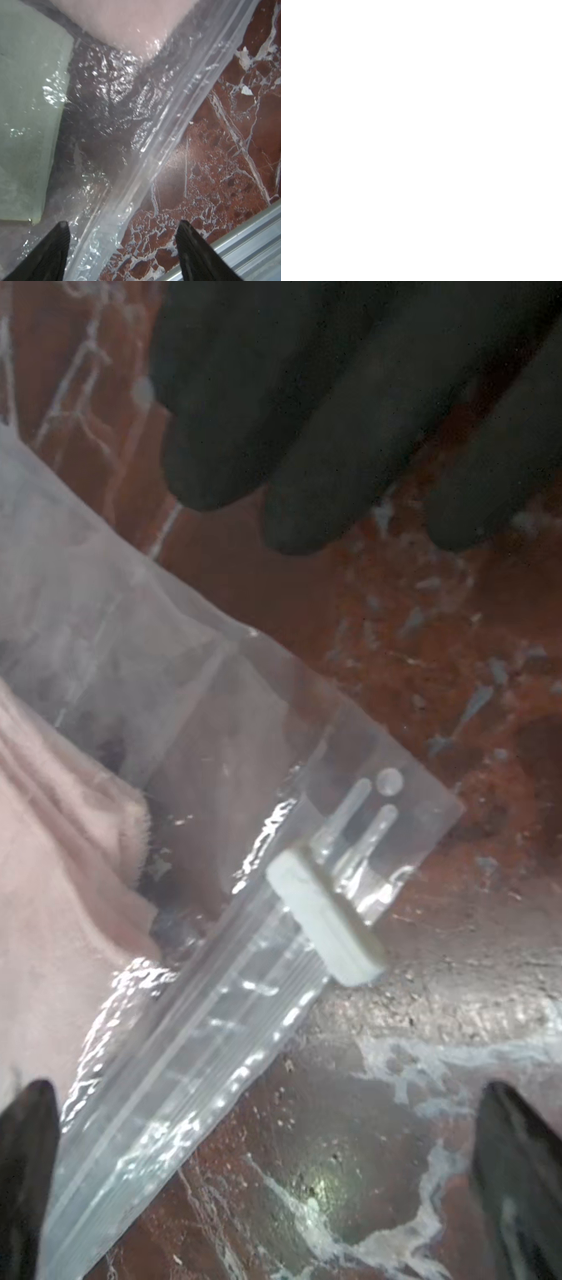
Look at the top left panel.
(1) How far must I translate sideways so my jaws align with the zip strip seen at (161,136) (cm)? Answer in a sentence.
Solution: The horizontal offset in the image from the tool tip to the zip strip seen at (161,136) is 4.2 cm to the right.
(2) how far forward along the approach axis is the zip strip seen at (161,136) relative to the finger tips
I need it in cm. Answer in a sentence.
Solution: Looking down the gripper's axis, the fingertips are behind the zip strip seen at (161,136) by 9.1 cm.
